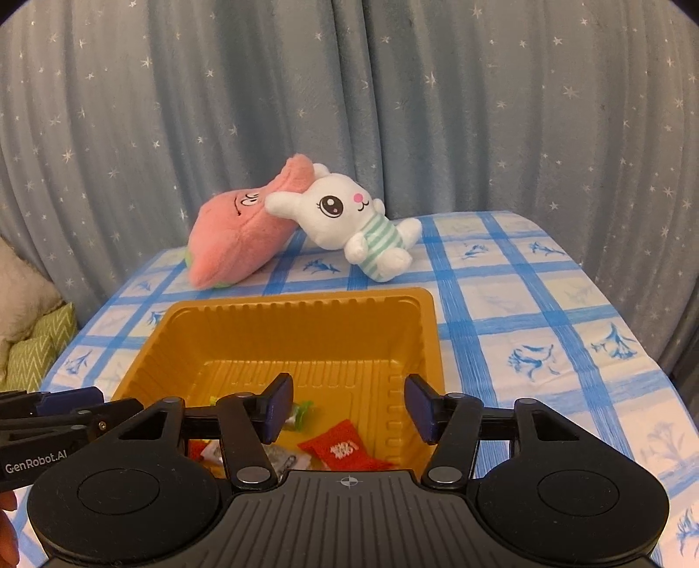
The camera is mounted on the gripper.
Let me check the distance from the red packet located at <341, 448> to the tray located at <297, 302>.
The distance is about 13.5 cm.
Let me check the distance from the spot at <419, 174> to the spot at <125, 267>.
The distance is about 80.2 cm.
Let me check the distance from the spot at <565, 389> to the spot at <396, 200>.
The distance is about 48.4 cm.
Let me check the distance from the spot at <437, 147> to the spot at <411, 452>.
The distance is about 50.3 cm.
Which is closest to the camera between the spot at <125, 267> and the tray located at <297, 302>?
The tray located at <297, 302> is nearer.
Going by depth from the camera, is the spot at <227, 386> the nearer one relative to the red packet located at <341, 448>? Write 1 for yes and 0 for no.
0
